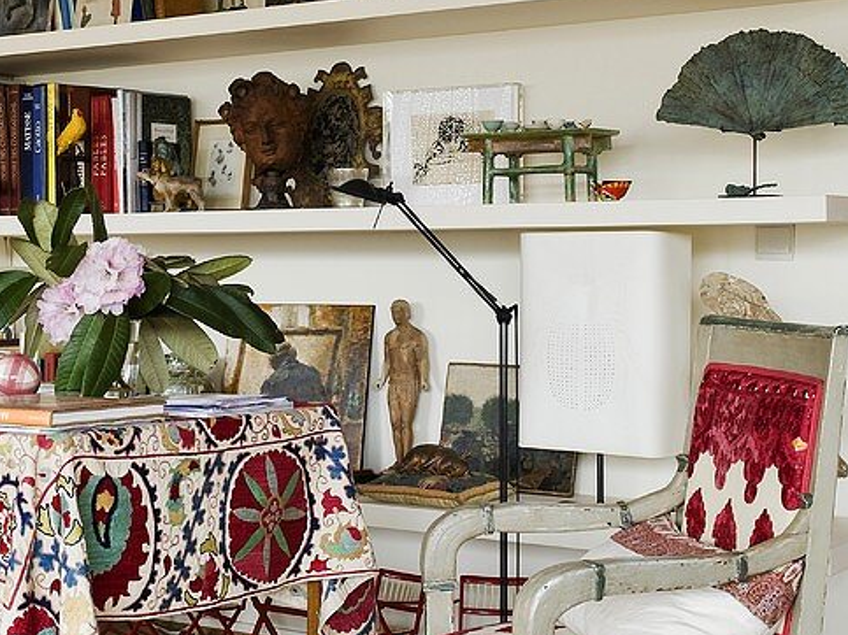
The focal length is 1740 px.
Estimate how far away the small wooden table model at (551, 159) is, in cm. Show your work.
Opposite edges: (466, 138), (617, 136)
Physical span ≈ 34.5 cm
Apparent span = sqrt((617 - 466)^2 + (138 - 136)^2) = 151 px
Distance = focal length * physical span / apparent span = 1740 * 34.5 / 151 = 397.5 cm
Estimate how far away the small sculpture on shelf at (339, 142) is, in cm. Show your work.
Opposite edges: (336, 63), (334, 204)
Physical span ≈ 36.4 cm
Apparent span = sqrt((336 - 334)^2 + (204 - 63)^2) = 141 px
Distance = focal length * physical span / apparent span = 1740 * 36.4 / 141 = 449.2 cm
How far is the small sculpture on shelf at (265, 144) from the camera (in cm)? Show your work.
Opposite edges: (240, 77), (293, 206)
Physical span ≈ 34.8 cm
Apparent span = sqrt((293 - 240)^2 + (206 - 77)^2) = 139 px
Distance = focal length * physical span / apparent span = 1740 * 34.8 / 139 = 435.6 cm
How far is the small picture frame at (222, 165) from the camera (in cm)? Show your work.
Opposite edges: (214, 119), (227, 210)
Physical span ≈ 25.5 cm
Apparent span = sqrt((227 - 214)^2 + (210 - 119)^2) = 92 px
Distance = focal length * physical span / apparent span = 1740 * 25.5 / 92 = 482.3 cm
